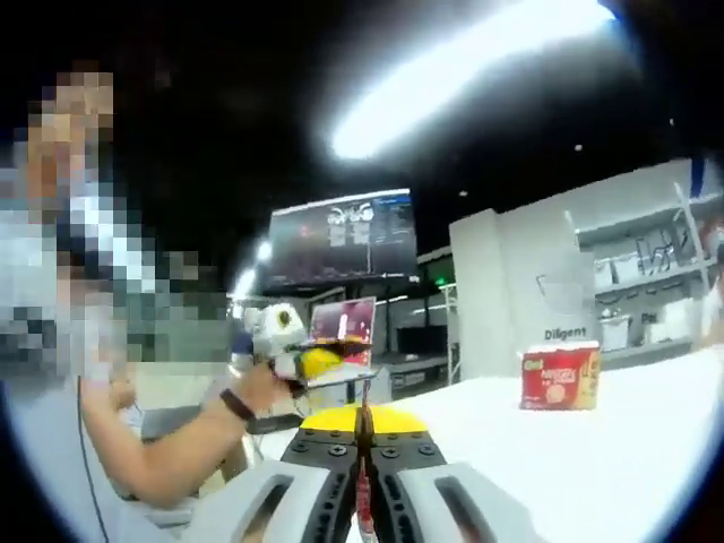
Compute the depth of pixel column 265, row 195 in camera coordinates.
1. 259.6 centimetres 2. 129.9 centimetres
1
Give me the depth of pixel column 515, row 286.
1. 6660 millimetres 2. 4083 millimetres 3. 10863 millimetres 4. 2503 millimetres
4
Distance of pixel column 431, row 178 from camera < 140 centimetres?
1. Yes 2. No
2
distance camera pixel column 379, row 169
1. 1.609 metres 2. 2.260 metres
2
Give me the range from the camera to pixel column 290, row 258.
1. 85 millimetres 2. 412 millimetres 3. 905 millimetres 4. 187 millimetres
3
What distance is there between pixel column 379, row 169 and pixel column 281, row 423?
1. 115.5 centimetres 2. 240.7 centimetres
2
